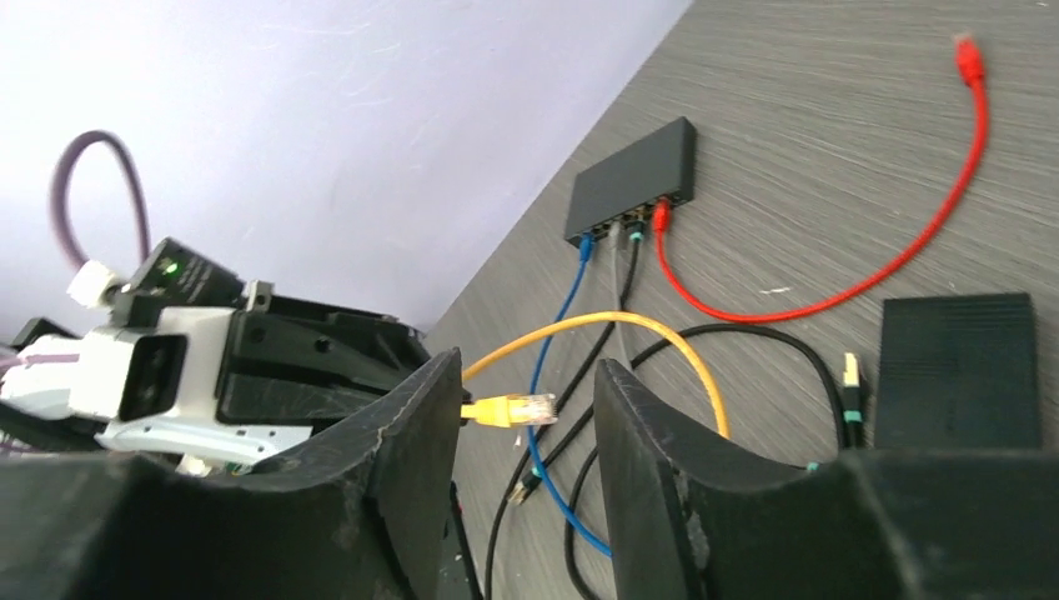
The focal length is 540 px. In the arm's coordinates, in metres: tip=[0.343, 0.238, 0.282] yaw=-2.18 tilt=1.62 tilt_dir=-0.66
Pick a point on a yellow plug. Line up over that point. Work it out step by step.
Yellow plug: at (516, 409)
Going straight down, the gripper lands at: (869, 578)
Error right in the image ≈ -0.052 m
Error up in the image ≈ 0.029 m
Image right, in the arm's axes = (cos(yaw), sin(yaw)) = (cos(-2.18), sin(-2.18)) = (-0.572, -0.820)
Image up, in the arm's axes = (-sin(yaw), cos(yaw)) = (0.820, -0.572)
Move = error right · image right + error up · image up = -0.052 · (-0.572, -0.820) + 0.029 · (0.820, -0.572) = (0.054, 0.026) m
Goal = tip + move = (0.343, 0.238) + (0.054, 0.026) = (0.397, 0.264) m
Distance to move = √(0.054² + 0.026²) = 0.060 m
Lined up to begin with (within 0.02 m)? 0.060 ≥ 0.02, so no
